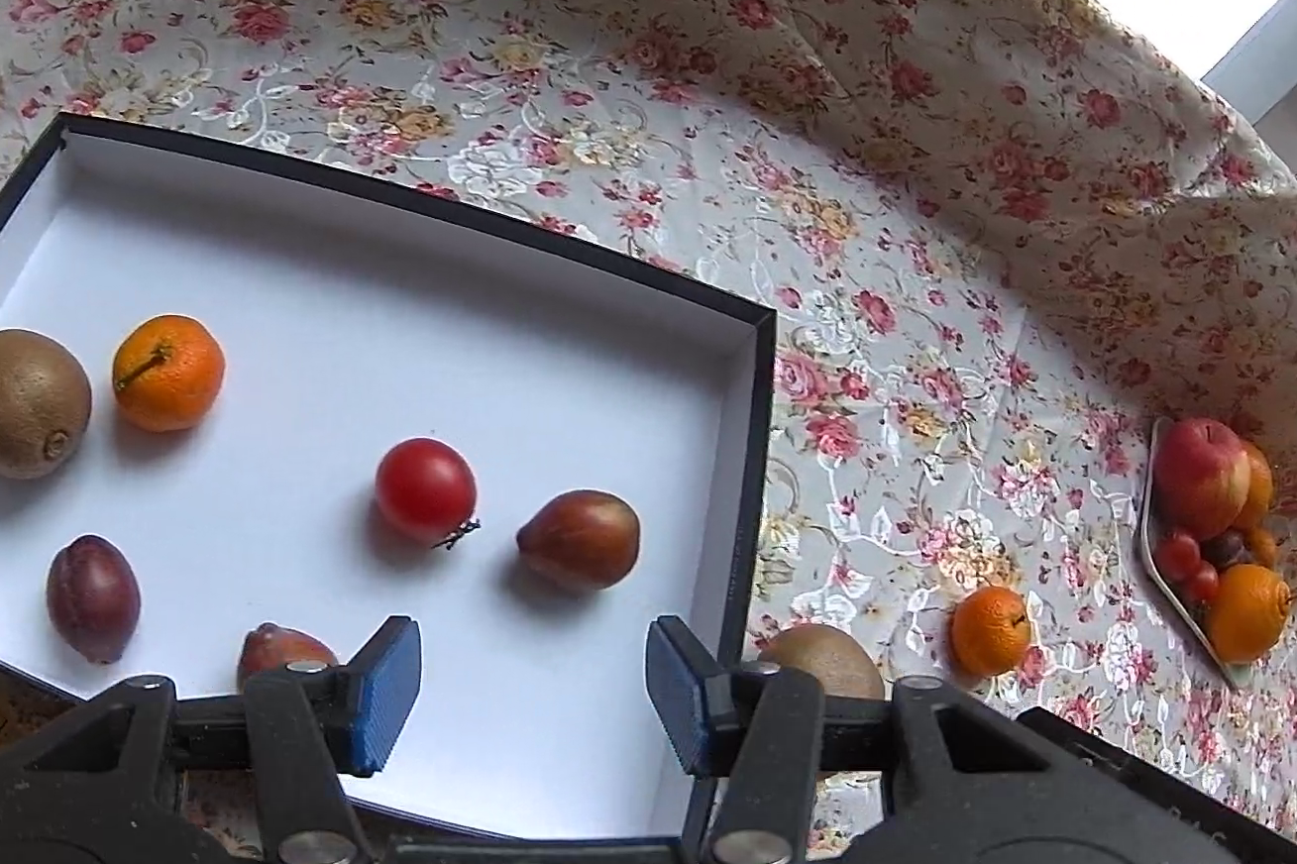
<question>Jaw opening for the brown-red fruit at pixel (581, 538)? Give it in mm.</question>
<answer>It measures about 38 millimetres.</answer>
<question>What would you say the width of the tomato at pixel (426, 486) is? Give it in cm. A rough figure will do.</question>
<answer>Something like 3 centimetres.</answer>
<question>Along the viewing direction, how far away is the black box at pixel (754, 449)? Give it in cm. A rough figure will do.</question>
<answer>27 centimetres, roughly.</answer>
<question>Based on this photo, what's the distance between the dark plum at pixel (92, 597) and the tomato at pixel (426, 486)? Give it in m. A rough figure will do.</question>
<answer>Straight line: 0.12 metres.</answer>
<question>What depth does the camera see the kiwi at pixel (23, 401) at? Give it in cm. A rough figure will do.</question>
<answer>Roughly 21 centimetres.</answer>
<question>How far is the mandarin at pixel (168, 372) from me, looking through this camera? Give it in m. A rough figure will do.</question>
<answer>It's about 0.23 metres away.</answer>
